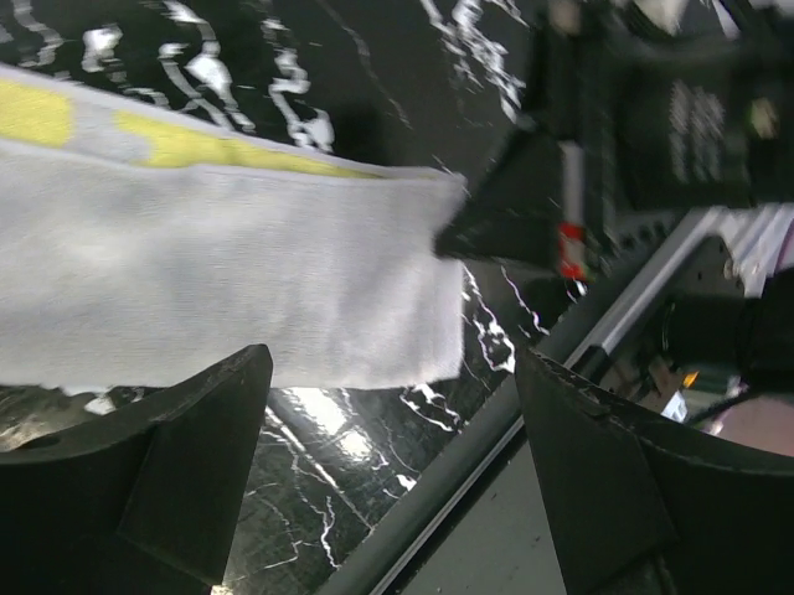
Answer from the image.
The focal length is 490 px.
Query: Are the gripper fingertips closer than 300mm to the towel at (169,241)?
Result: yes
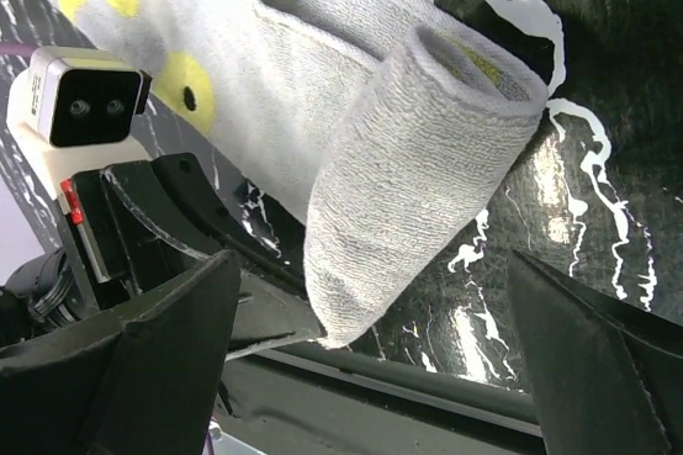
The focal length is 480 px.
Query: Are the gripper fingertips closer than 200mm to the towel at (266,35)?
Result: yes
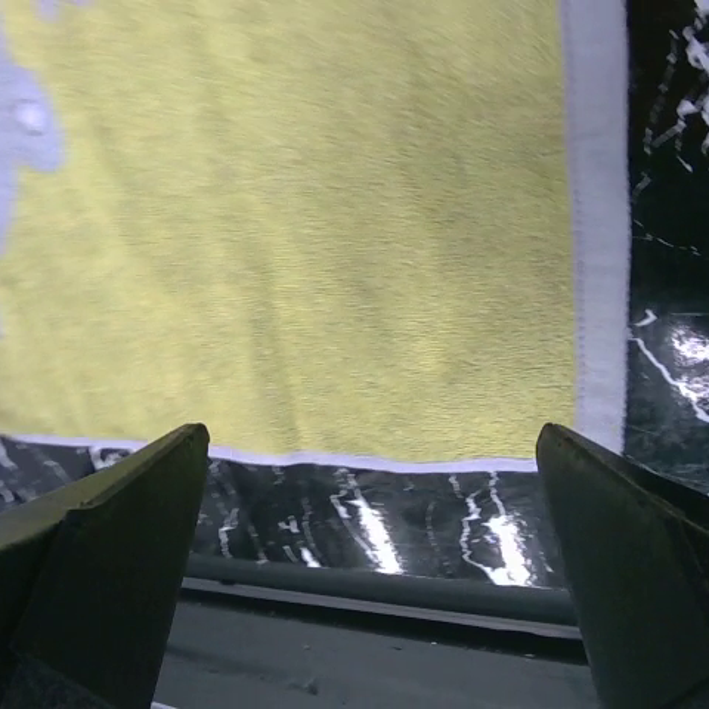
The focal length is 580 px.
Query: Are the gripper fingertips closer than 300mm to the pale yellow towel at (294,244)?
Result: yes
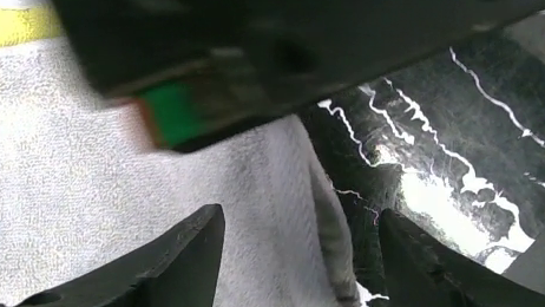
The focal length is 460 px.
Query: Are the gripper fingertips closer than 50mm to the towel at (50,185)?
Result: no
